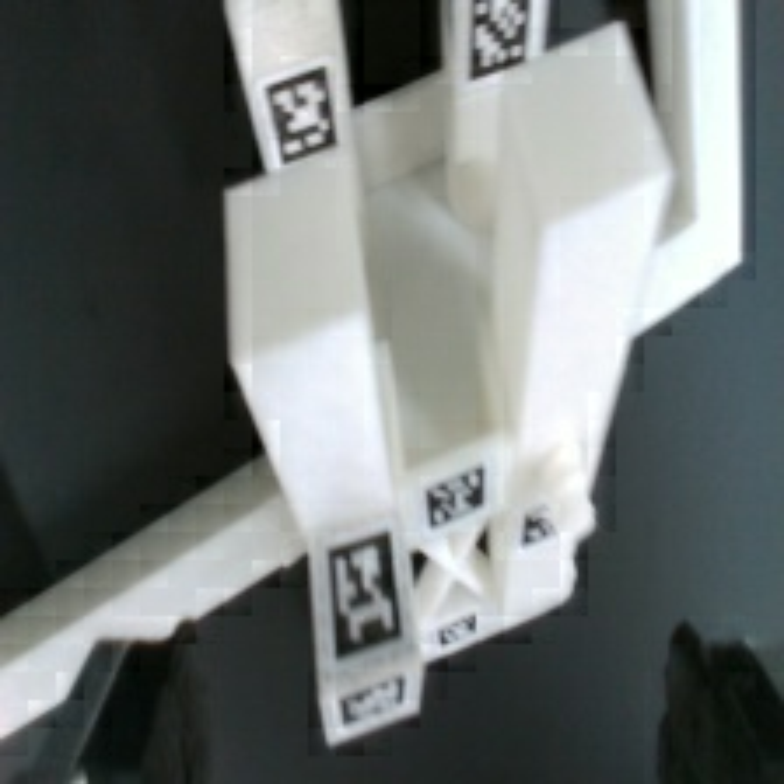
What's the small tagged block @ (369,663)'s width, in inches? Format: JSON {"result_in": 1.1}
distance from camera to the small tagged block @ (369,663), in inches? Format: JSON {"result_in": 6.6}
